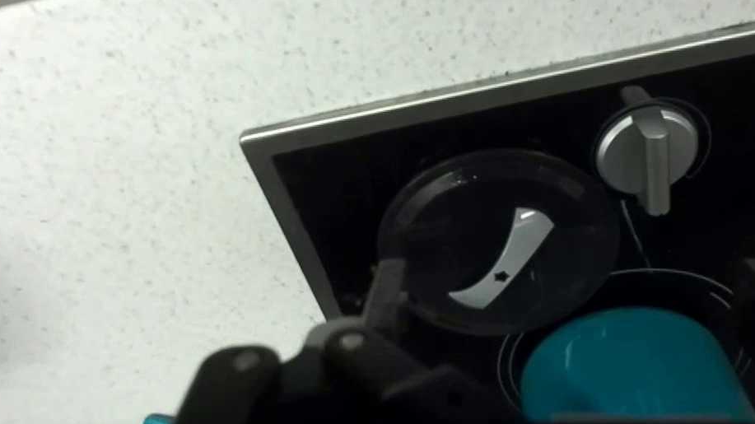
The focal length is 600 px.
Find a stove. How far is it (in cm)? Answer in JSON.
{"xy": [737, 211], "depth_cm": 27.5}
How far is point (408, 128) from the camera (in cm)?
24.6
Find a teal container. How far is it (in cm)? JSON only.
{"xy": [638, 366], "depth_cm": 27.6}
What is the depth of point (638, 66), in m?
0.23
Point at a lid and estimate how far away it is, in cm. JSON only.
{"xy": [482, 230], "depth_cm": 27.3}
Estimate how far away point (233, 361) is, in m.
0.11
